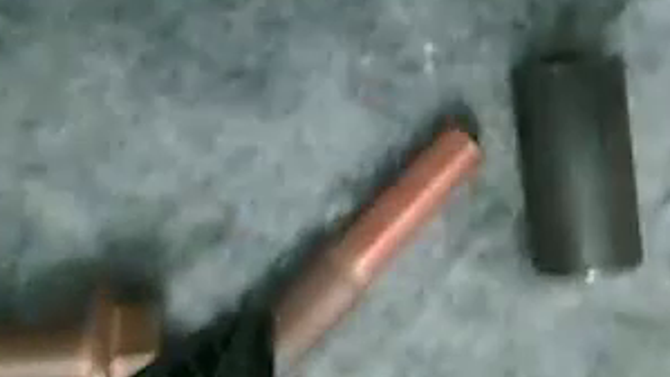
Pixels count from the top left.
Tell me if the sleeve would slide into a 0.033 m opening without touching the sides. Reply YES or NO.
YES.
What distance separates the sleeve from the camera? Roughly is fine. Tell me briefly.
Looks like 0.16 m.
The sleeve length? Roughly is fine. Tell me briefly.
Around 0.04 m, longest side.
